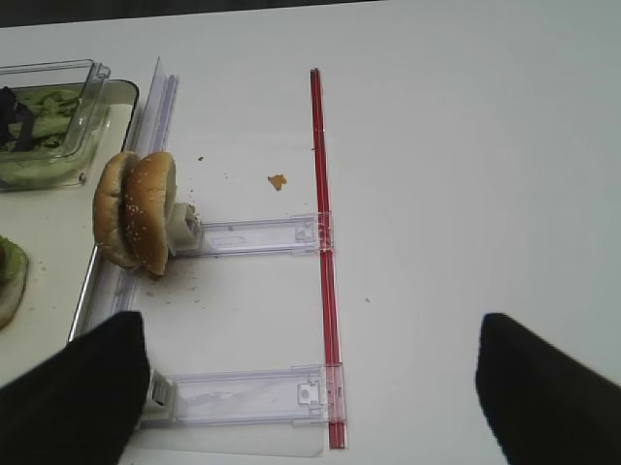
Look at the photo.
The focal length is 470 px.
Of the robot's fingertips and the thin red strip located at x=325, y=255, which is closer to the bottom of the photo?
The robot's fingertips are nearer the bottom of the photo than the thin red strip located at x=325, y=255.

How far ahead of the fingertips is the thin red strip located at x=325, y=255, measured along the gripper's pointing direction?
0.256 metres along the approach axis.

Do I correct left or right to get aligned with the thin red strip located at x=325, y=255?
Right, that's it.

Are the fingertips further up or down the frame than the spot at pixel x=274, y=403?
In the frame, the fingertips appear further up.

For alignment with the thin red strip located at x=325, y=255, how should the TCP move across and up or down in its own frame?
You'd move 0.012 metres right and 0.100 metres down.

